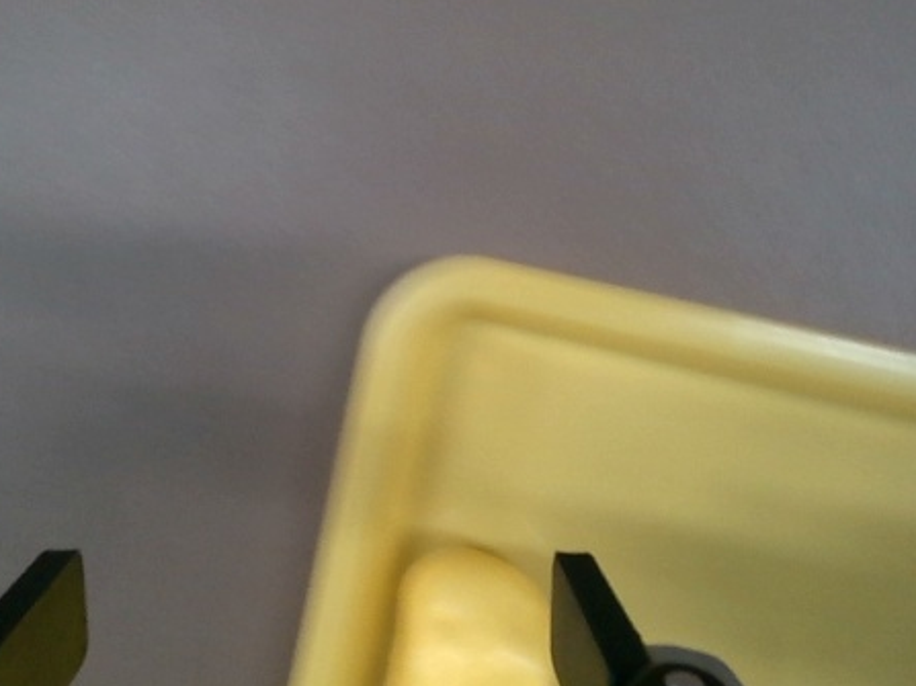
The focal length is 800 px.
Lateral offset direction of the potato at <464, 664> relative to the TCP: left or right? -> Right.
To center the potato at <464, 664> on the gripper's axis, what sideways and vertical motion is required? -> 4.1 centimeters to the right; 6.3 centimeters down.
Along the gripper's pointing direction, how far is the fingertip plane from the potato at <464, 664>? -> Approximately 8.8 centimeters.
